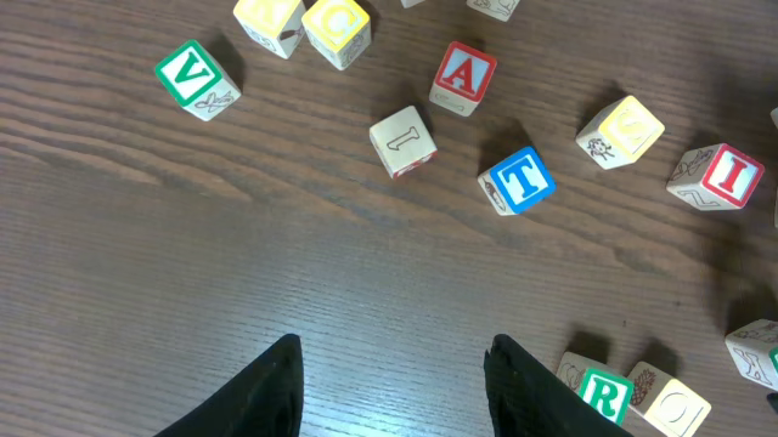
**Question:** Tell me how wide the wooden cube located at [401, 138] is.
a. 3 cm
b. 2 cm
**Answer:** a. 3 cm

